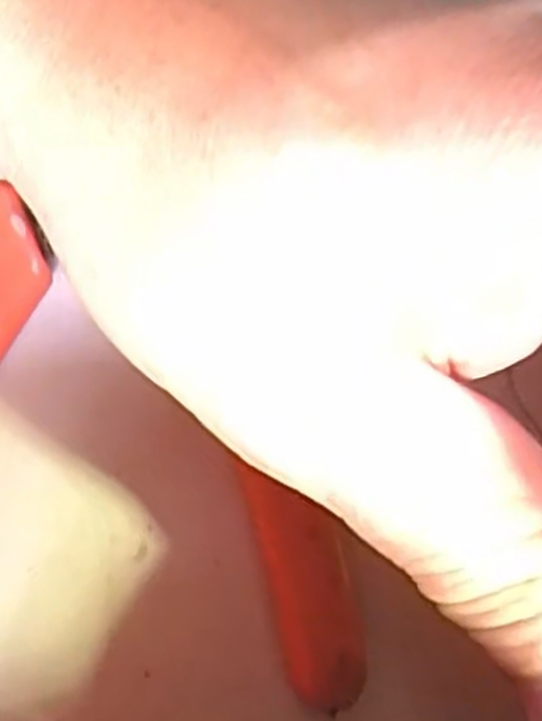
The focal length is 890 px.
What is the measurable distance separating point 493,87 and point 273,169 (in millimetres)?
23

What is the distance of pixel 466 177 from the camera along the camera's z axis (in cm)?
8.9

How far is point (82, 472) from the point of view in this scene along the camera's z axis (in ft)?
0.519

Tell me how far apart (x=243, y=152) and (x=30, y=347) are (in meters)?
0.086

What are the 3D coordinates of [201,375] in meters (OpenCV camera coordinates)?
(-0.009, 0.001, 0.111)

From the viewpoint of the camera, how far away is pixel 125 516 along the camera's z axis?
0.156 metres

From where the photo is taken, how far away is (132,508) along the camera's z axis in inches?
6.15

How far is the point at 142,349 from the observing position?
0.114 metres

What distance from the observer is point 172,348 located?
4.39 inches

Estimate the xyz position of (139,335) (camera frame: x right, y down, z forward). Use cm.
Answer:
(-1.7, -0.3, 11.3)

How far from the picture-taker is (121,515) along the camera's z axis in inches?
6.13

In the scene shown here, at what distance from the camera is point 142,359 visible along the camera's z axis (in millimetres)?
115

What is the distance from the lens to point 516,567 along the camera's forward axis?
0.114m

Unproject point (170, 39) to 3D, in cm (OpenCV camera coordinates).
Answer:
(-1.2, -3.7, 9.8)
